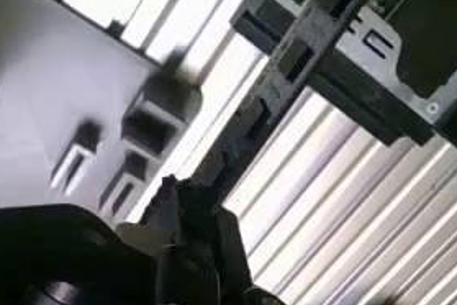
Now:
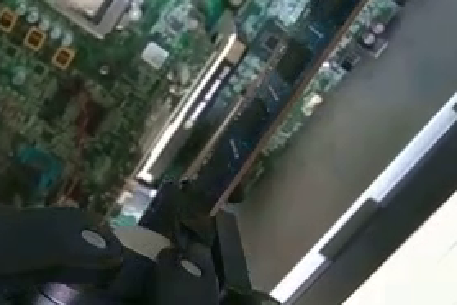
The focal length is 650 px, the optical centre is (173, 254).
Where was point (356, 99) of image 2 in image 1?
out of view
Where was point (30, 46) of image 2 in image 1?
out of view
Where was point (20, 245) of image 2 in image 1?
on the gripper
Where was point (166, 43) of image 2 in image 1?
out of view
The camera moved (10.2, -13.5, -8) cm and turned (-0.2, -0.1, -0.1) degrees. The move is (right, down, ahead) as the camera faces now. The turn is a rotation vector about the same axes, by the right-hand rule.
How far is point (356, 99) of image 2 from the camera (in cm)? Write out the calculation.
Same point in image 1: out of view, so can't triangulate
Depth by eye ~ 35.7 cm
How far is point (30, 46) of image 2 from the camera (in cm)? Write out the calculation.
Same point in image 1: out of view, so can't triangulate
Depth by eye ~ 36.8 cm
